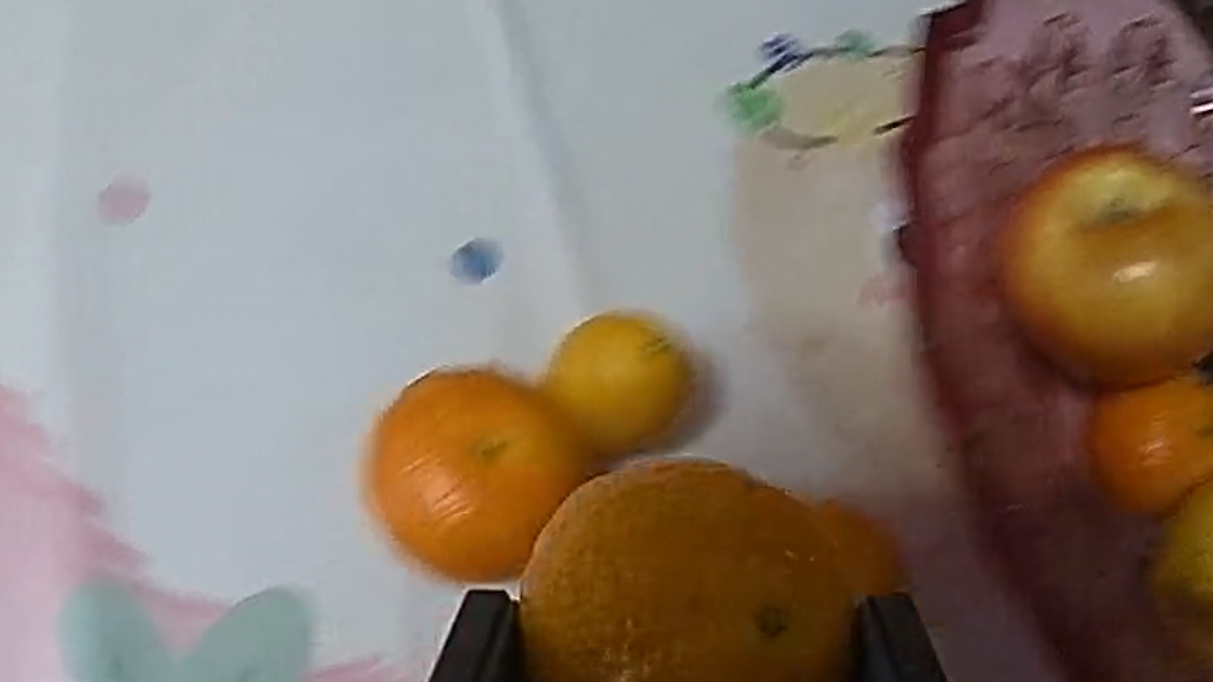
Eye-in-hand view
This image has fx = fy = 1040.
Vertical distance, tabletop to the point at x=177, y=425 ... 0 inches
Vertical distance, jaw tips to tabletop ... 4 inches
